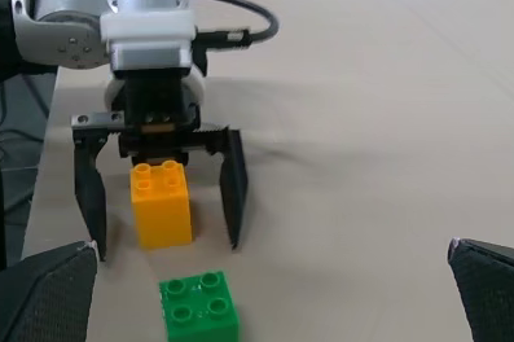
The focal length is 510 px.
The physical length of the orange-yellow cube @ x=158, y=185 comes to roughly 46 mm.
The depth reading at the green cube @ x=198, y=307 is 217 mm.
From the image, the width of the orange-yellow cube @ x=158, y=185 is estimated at 29 mm.
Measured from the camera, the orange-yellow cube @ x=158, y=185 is 280 mm away.
